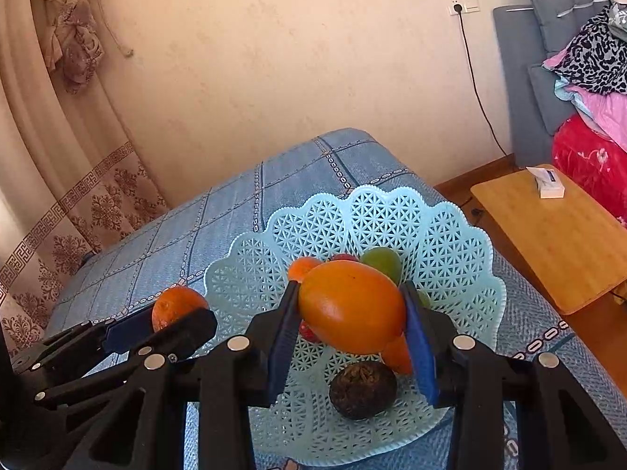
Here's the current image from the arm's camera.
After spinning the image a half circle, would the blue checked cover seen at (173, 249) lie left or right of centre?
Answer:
right
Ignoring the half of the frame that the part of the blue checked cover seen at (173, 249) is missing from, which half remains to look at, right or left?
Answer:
left
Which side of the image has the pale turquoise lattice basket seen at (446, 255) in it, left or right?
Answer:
right
